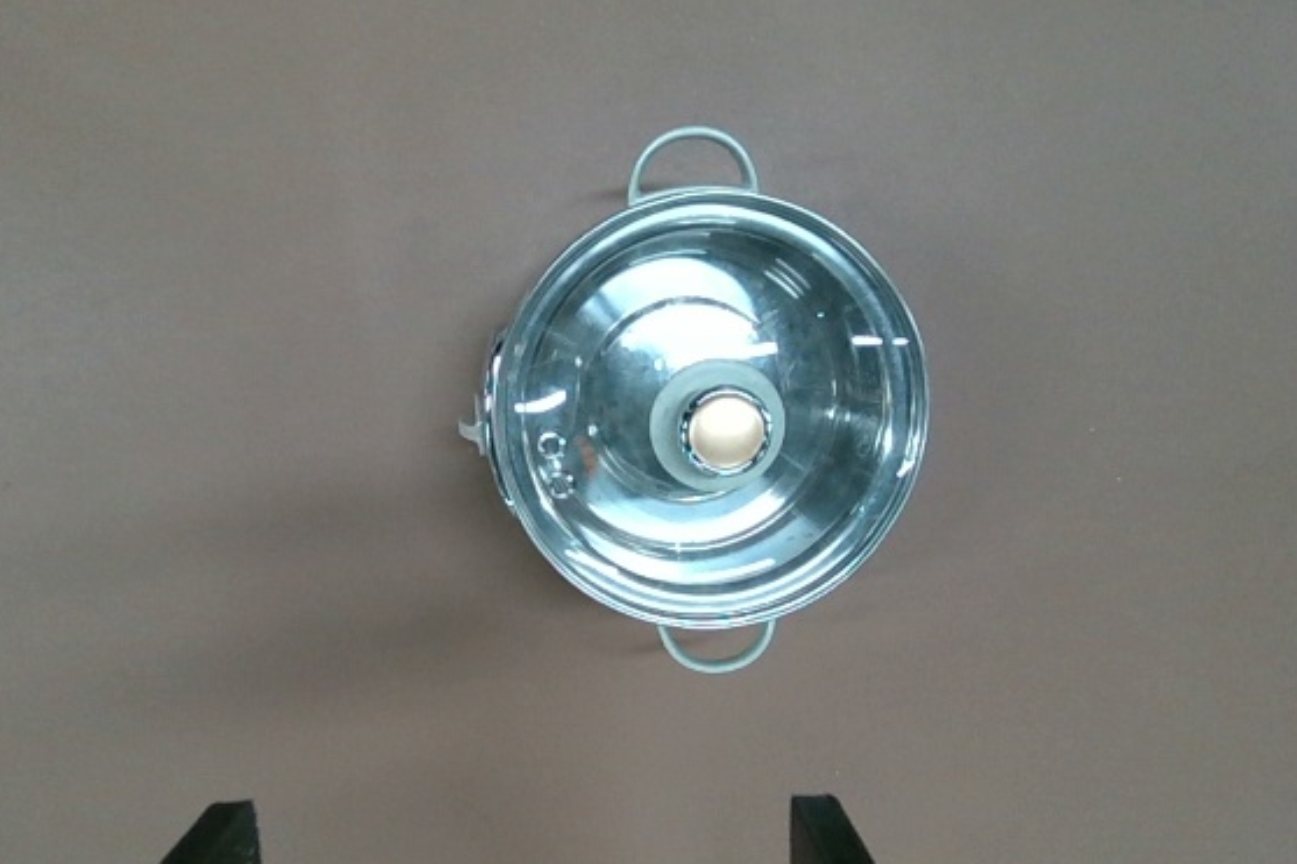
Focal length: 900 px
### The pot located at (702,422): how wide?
24 centimeters

